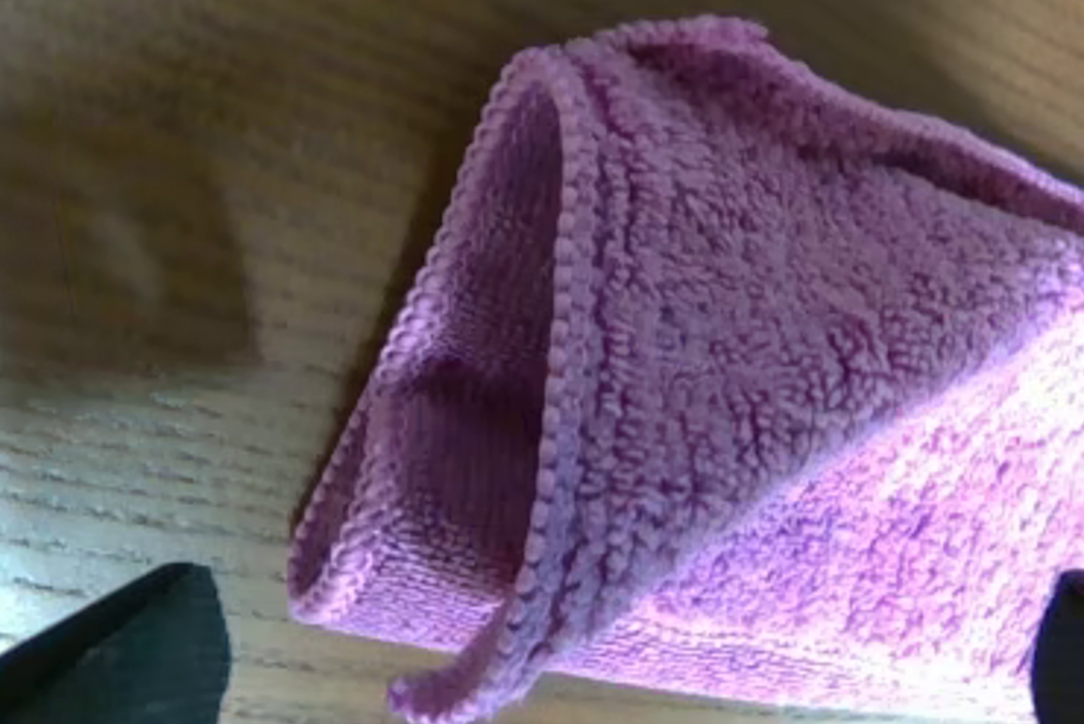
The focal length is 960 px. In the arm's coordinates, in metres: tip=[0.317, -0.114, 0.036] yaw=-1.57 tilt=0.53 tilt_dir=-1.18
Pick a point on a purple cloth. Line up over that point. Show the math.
Purple cloth: at (807, 382)
Where the gripper would land: (598, 603)
Gap right in the image ≈ 0.030 m
Gap up in the image ≈ 0.017 m
Image right, in the arm's axes = (cos(yaw), sin(yaw)) = (cos(-1.57), sin(-1.57)) = (0.001, -1.000)
Image up, in the arm's axes = (-sin(yaw), cos(yaw)) = (1.000, 0.001)
Move = gap right × image right + gap up × image up = 0.030 × (0.001, -1.000) + 0.017 × (1.000, 0.001) = (0.017, -0.030) m
Target = tip + move = (0.317, -0.114) + (0.017, -0.030) = (0.334, -0.144) m
Distance to move = √(0.017² + (-0.030)²) = 0.034 m
Already lined up (within 0.02 m)? 0.034 ≥ 0.02, so no
